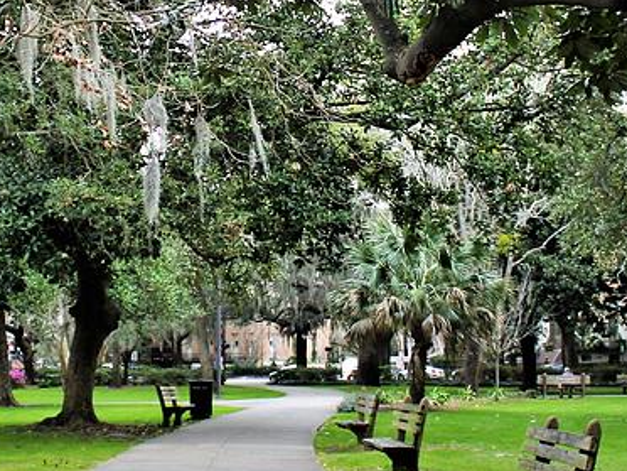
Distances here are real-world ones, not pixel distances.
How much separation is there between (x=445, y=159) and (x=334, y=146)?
1484 millimetres

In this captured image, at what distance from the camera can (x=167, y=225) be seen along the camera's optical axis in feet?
61.7

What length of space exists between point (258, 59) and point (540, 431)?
4810mm

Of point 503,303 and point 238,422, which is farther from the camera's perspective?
point 503,303

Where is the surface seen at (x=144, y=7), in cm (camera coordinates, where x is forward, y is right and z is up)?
(1265, -174, 234)

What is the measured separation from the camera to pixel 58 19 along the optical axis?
35.3 feet

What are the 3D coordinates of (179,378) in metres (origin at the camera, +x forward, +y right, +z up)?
(61.99, -6.63, -7.05)

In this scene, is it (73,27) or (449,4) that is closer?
(449,4)

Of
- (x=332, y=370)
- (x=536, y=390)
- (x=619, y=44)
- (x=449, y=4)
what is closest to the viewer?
(x=449, y=4)

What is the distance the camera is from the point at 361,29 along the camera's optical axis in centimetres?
1570

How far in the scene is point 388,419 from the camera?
98.2 ft

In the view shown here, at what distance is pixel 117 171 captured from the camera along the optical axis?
696 inches

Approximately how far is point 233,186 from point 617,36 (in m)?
9.51

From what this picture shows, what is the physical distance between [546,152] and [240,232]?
474cm

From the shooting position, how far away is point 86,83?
472 inches

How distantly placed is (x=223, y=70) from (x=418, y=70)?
4.60m

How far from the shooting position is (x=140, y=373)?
6624 centimetres

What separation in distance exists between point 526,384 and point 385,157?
112 feet

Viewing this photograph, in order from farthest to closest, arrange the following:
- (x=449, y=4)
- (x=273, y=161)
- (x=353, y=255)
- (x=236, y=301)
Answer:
(x=353, y=255)
(x=236, y=301)
(x=273, y=161)
(x=449, y=4)

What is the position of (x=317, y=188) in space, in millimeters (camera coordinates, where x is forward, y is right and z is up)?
(18554, 58, 703)

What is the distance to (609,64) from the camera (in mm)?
9447

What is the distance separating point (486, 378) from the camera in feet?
184

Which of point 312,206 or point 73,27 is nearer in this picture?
point 73,27
